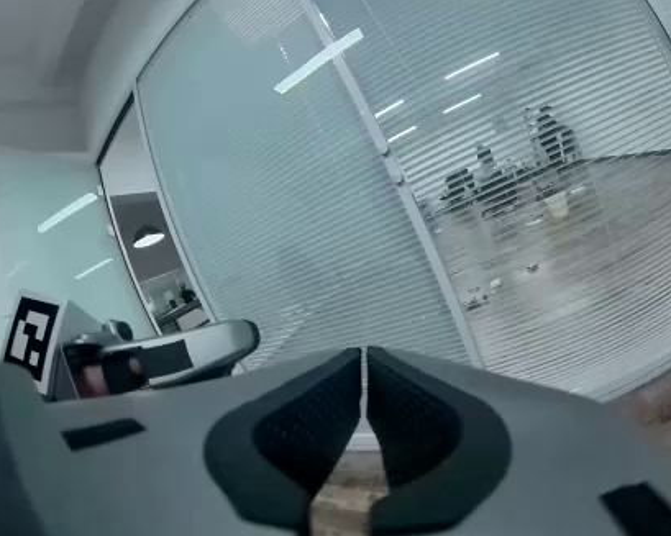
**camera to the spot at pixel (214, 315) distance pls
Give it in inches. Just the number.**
49.1

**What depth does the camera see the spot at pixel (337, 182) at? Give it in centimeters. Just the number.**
78.2

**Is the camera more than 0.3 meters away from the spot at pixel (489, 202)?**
Yes

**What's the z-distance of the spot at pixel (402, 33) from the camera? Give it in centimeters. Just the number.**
53.3

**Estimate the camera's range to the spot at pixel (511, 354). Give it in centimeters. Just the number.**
72.2

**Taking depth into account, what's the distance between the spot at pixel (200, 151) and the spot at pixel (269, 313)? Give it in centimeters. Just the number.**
78.4

